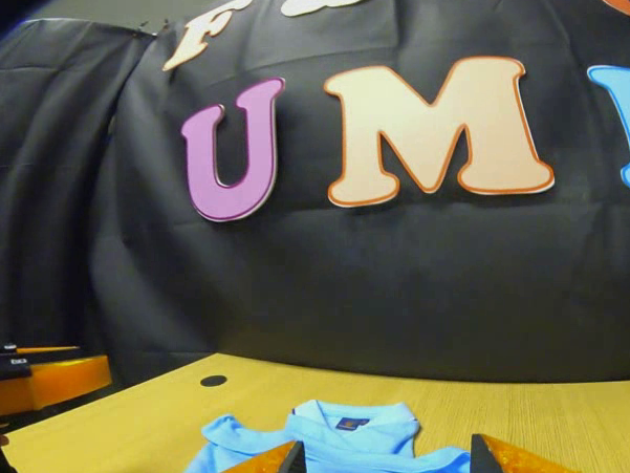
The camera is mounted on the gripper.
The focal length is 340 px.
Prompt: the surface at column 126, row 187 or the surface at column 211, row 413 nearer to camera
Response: surface at column 211, row 413

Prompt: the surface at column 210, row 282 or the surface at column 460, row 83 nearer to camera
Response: surface at column 460, row 83

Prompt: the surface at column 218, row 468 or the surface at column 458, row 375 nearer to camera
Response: surface at column 218, row 468

